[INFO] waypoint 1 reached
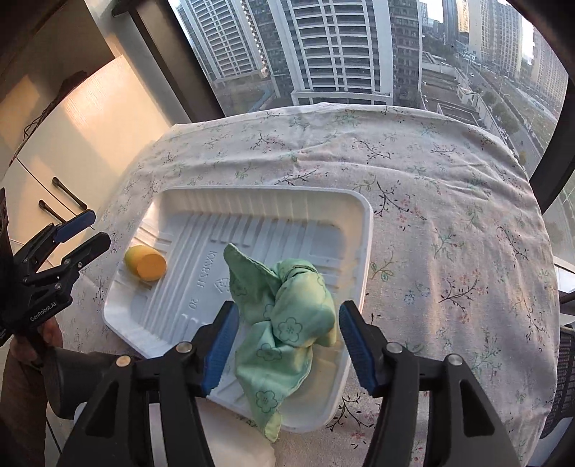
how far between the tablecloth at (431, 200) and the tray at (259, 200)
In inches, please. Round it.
7 inches.
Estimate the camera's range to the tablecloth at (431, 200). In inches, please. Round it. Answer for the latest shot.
8 inches.
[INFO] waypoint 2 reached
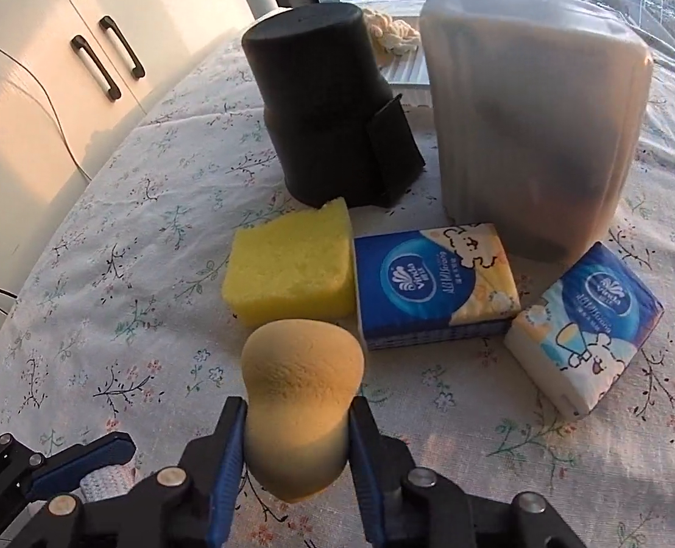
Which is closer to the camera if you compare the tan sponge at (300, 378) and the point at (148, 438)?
The tan sponge at (300, 378).
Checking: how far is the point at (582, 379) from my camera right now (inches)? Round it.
5 inches.
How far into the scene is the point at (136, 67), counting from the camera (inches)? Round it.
19 inches.
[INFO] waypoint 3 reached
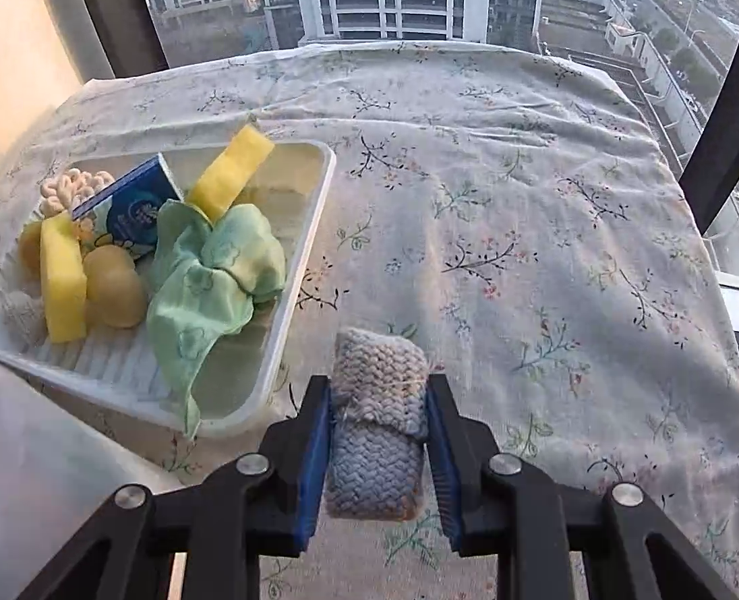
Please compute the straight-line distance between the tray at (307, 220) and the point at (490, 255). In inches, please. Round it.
4 inches.
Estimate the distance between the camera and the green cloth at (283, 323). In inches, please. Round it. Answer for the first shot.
5 inches.
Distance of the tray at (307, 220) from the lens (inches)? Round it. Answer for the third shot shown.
9 inches.
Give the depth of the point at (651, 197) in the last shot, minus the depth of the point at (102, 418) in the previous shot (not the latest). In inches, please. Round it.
3 inches.
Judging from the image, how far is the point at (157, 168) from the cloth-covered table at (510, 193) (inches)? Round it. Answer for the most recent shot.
9 inches.
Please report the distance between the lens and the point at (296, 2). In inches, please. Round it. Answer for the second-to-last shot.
28 inches.
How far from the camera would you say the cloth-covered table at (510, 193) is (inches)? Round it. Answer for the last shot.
10 inches.
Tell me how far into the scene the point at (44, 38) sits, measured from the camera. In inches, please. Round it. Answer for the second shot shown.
12 inches.
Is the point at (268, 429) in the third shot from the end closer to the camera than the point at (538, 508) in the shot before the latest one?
No.
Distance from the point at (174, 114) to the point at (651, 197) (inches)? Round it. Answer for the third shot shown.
18 inches.
